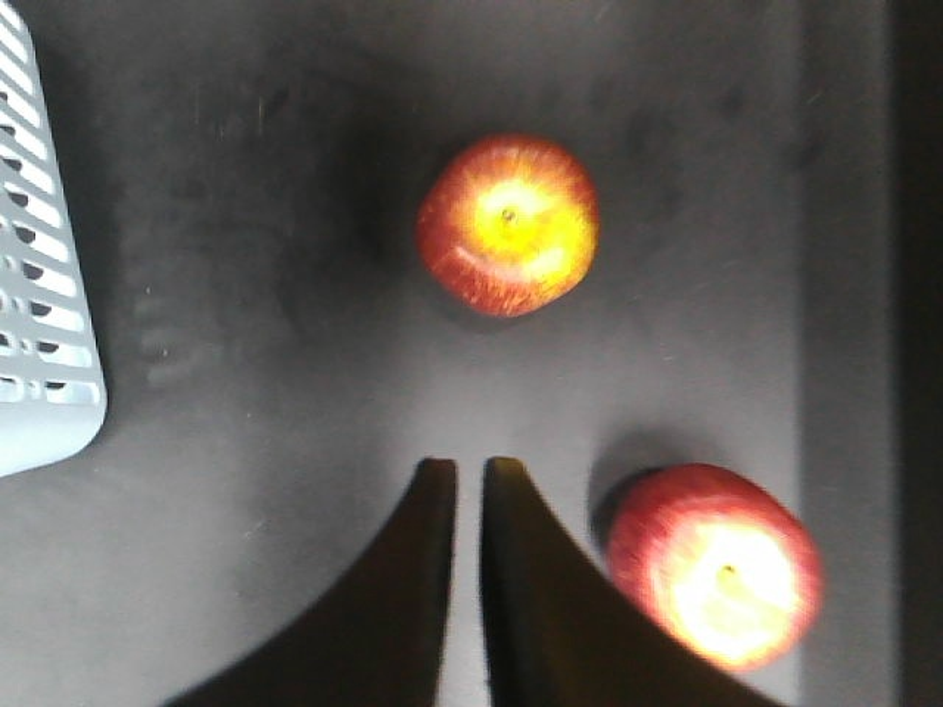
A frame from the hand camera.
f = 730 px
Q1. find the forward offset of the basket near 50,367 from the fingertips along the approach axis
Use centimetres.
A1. about 16.3 cm

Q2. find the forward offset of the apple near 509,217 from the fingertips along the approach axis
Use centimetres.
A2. about 18.7 cm

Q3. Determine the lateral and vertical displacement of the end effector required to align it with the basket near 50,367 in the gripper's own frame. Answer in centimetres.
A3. left 16.3 cm and down 4.5 cm

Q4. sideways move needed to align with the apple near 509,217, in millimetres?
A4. right 17 mm

